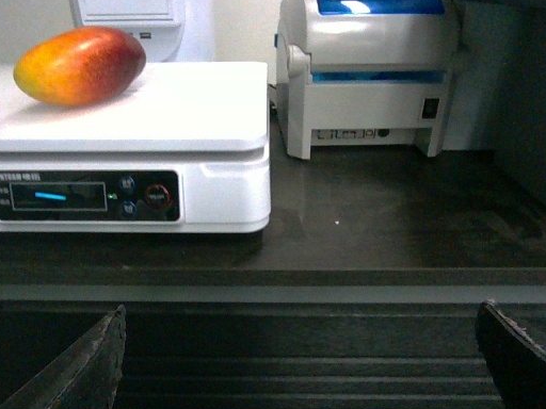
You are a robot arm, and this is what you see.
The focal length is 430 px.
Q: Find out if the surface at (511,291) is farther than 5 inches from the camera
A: yep
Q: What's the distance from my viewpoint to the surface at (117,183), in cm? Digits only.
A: 29.5
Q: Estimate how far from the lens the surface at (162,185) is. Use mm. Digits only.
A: 296
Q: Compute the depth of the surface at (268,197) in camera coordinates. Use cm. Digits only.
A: 32.2
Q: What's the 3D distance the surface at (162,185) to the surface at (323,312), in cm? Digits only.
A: 15.4
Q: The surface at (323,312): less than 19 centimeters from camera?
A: nope
